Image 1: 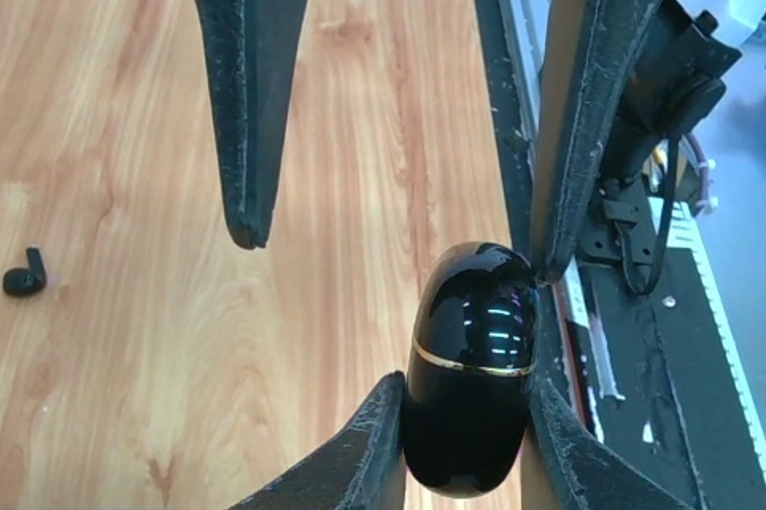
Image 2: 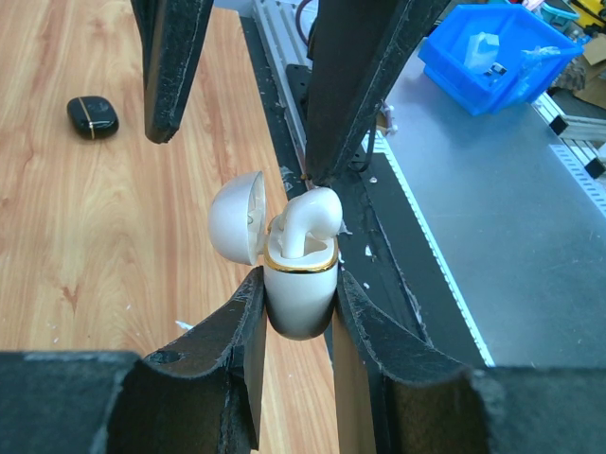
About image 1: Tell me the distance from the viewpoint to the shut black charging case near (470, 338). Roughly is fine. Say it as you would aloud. Eleven centimetres.
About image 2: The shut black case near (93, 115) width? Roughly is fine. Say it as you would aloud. Four centimetres.
